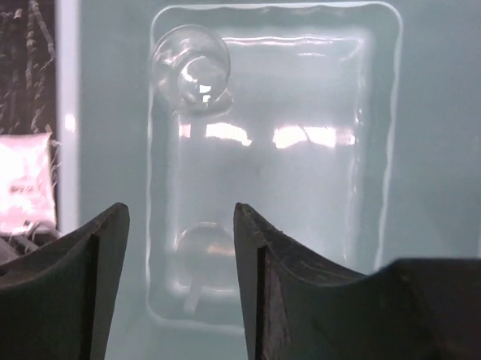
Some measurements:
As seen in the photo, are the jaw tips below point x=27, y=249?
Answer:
no
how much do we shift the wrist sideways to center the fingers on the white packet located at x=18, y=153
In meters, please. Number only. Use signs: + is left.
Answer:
0.165
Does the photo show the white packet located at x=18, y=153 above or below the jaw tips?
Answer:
above
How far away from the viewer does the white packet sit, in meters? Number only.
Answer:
0.341
